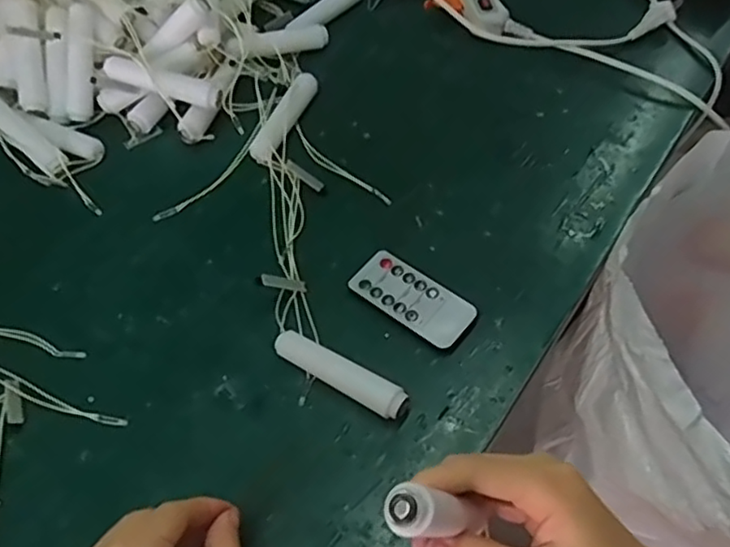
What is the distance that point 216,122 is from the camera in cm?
52.9

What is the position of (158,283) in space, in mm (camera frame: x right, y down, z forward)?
(-142, 8, 460)

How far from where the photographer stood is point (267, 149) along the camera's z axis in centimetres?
50.7

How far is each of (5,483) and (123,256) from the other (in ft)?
0.545

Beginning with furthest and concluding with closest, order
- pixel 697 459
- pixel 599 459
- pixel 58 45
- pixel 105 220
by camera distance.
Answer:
pixel 58 45, pixel 105 220, pixel 599 459, pixel 697 459

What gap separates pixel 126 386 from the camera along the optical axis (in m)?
0.415

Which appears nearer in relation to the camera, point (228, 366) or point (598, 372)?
point (228, 366)

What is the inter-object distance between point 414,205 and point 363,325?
0.108 m

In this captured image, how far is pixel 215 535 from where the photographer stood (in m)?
0.316

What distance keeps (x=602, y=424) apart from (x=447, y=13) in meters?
0.379

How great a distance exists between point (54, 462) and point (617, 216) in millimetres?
400

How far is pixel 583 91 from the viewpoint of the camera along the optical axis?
1.762 ft

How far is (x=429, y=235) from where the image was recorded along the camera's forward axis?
0.461 m

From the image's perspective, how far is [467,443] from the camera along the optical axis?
36.6 cm

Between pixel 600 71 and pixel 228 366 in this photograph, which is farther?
pixel 600 71

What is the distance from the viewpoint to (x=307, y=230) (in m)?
0.473

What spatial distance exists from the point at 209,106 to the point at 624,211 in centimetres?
32.9

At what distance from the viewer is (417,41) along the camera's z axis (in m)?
0.586

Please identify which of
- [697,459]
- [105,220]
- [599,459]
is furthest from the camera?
[105,220]

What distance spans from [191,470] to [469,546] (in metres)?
0.177

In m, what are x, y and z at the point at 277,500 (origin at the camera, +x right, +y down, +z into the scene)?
(-0.048, 0.127, 0.359)

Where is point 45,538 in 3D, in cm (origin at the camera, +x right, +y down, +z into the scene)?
(-17.5, 14.6, 36.3)
